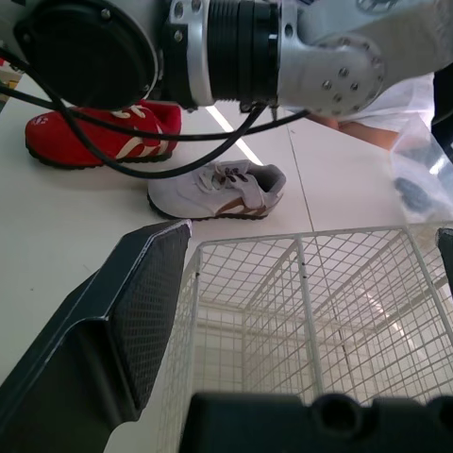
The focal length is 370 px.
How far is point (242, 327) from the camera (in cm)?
35.8
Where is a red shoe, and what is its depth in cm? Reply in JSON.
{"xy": [52, 143], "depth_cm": 35.7}
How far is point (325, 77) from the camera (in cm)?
20.8
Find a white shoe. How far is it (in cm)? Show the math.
Location: (241, 189)
Opposite edges: (148, 190), (282, 190)
Size in pixels = 282 - 148 = 134 px
Physical size ≈ 15.1 cm
Distance = focal length × physical size / size in pixels = 370 × 15.1 / 134 = 41.7 cm
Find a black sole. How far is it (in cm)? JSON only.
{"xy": [241, 216], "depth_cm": 45.0}
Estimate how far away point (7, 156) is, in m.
0.359
